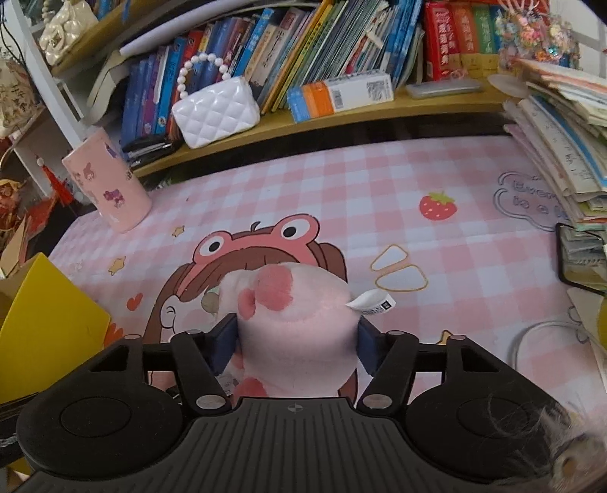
Query: Is the pink plush paw at (300, 315) set back farther from the camera than the pink sticker cup at (110, 186)? Return a boolean.
Result: False
Query: Determine whether the point at (101, 90) is positioned farther from the camera than the point at (86, 414). Return a boolean.
Result: True
Query: How far away does the white quilted purse at (216, 110) sit from the point where this was shot? Measure in cm. Reply in plain English.
Result: The distance between the camera and the white quilted purse at (216, 110) comes out to 38.2 centimeters.
Query: Which is the more distant of the point at (205, 224) and the point at (106, 242)? Reply in plain English.
Result: Between the point at (205, 224) and the point at (106, 242), the object deeper in the scene is the point at (106, 242).
Query: How far is the point at (234, 66) from me, looking through this camera? Measure in cm. Reply in plain English.
Result: The distance between the lens and the point at (234, 66) is 37.1 centimeters.
Query: Find the distance between the point at (132, 202) and the camera. Measure in cm. Reply in plain English.
Result: The distance between the lens and the point at (132, 202) is 39.6 centimeters.
Query: What depth would a depth sensor at the camera report for the point at (158, 215)? Measure in cm. Reply in plain English.
Result: Measured from the camera, the point at (158, 215) is 40.9 centimeters away.
